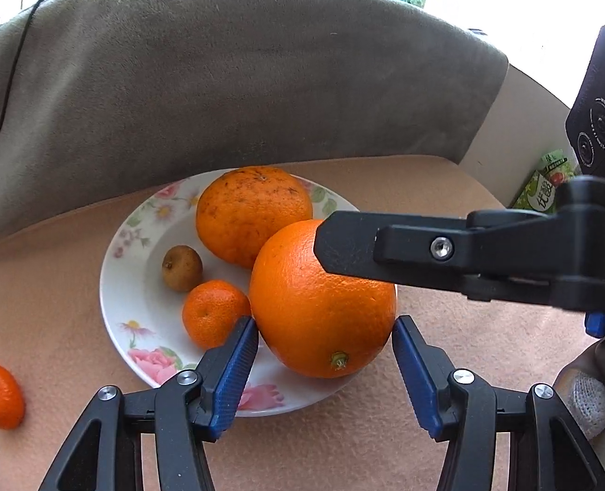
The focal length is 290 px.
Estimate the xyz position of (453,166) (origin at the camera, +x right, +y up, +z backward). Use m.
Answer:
(0.205, 0.109, -0.343)

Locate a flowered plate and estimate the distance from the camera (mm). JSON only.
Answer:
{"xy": [144, 301], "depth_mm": 147}

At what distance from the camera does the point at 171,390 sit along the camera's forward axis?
0.069 meters

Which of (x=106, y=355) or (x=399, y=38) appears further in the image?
(x=399, y=38)

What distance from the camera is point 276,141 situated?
0.236 m

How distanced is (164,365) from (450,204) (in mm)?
297

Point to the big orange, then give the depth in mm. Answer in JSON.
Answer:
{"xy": [322, 306], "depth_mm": 95}

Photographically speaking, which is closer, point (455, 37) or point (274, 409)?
point (274, 409)

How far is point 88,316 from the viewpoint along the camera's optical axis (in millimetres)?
145

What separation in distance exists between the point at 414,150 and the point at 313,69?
181 mm

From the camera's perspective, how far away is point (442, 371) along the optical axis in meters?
0.075

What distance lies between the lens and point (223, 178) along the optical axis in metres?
0.163

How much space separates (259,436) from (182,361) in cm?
5.4

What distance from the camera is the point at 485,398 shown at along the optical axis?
0.189 feet

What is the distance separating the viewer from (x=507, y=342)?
0.556 feet

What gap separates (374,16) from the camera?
0.173 meters

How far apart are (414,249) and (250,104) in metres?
0.184

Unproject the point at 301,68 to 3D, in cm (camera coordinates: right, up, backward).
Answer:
(-0.3, 13.5, -19.0)

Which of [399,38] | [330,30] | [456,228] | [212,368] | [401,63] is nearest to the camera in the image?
[456,228]

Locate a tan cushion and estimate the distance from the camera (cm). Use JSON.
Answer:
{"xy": [378, 450], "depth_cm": 12.0}
